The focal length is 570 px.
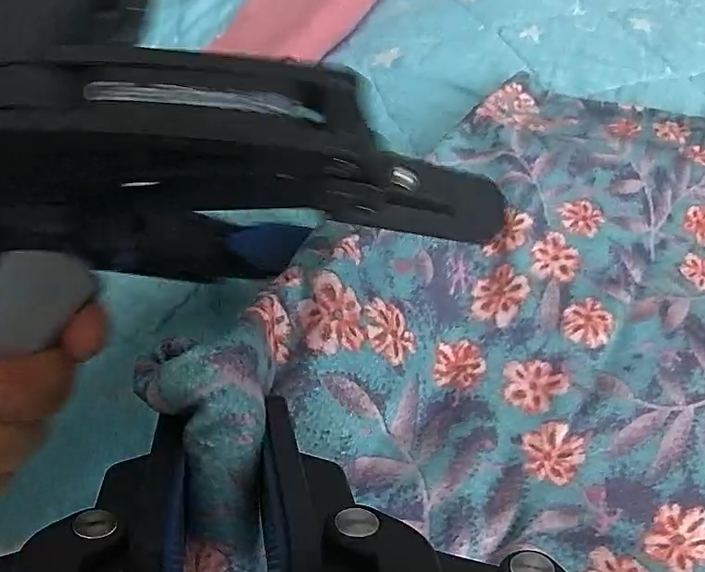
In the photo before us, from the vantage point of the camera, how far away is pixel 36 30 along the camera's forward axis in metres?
0.096

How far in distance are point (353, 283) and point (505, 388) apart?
0.052 meters

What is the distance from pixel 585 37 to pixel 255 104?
1.019ft

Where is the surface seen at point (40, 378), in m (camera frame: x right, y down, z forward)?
(-0.070, 0.022, 0.116)

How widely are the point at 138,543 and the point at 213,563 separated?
0.037 metres

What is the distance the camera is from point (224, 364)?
0.372ft

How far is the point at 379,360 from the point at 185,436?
0.062 meters

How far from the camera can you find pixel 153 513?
8.1 cm

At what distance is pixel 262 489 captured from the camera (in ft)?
0.338

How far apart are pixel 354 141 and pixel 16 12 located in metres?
0.076

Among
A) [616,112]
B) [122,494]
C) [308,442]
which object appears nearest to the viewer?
[122,494]

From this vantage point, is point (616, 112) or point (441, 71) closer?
point (616, 112)

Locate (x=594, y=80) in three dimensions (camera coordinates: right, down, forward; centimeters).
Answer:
(13.9, -11.0, 28.5)

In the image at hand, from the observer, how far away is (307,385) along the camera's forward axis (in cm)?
13.7

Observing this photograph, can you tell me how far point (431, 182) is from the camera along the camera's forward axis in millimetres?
130

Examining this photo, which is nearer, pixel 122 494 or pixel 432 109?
pixel 122 494

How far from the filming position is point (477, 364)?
16.0 cm

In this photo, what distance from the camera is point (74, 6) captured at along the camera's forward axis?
102 mm

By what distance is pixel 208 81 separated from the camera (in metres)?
0.091

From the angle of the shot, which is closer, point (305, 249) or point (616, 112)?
point (305, 249)

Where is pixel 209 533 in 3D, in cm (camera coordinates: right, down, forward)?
(-2.7, 5.0, 10.5)

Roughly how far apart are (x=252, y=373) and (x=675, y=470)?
0.112 m

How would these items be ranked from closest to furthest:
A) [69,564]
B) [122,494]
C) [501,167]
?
[69,564] → [122,494] → [501,167]
